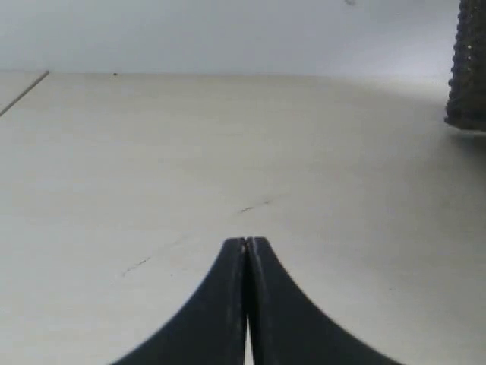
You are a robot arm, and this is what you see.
Q1. For a straight-on approach to the dark wicker basket at x=466, y=68, what lateral and vertical repositioning does the gripper need first? (in centimeters)
A1. 24.4 to the right, 2.7 up

Q2. Quick check: fingertips to the dark wicker basket at x=466, y=68, along the approach axis, how far? (in centimeters) Leave out the unit.
A2. 32.4

